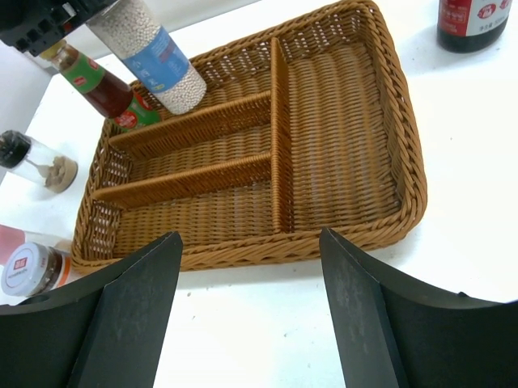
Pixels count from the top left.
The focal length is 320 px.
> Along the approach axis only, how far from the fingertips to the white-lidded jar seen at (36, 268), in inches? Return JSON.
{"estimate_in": 3.3}
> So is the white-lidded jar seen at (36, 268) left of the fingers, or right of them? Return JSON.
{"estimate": "left"}
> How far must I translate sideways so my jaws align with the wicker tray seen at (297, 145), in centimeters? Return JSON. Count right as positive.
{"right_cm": 5.0}
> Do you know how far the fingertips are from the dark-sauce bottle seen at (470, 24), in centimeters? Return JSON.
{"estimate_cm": 33.1}
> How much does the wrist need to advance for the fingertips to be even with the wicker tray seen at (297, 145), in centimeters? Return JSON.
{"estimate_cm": 20.7}
